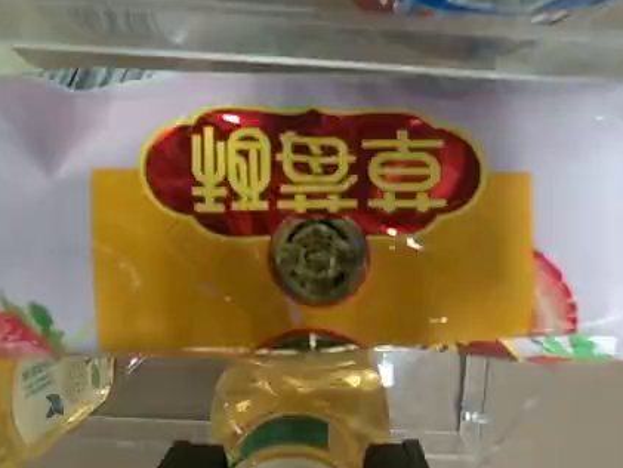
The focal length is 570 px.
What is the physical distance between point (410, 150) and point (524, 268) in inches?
1.21

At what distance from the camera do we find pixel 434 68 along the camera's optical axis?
0.120 metres

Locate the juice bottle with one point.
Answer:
(302,406)

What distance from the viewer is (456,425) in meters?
0.285

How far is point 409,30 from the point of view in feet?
0.364

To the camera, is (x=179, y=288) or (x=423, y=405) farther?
(x=423, y=405)

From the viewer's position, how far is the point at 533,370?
0.284 metres

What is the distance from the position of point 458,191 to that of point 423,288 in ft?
0.062

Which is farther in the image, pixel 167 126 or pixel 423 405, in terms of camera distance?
pixel 423 405

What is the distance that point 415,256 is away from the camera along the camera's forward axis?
4.14 inches

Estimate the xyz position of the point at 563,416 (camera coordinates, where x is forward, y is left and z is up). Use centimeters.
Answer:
(28.5, -13.1, -9.5)

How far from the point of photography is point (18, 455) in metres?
0.200

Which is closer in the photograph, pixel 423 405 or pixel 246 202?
pixel 246 202

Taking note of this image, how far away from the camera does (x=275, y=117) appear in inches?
4.35

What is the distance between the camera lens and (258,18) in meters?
0.111

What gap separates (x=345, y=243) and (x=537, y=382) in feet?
0.731

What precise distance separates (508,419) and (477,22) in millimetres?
238

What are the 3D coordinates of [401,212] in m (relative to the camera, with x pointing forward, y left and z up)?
(0.106, -0.017, 0.004)
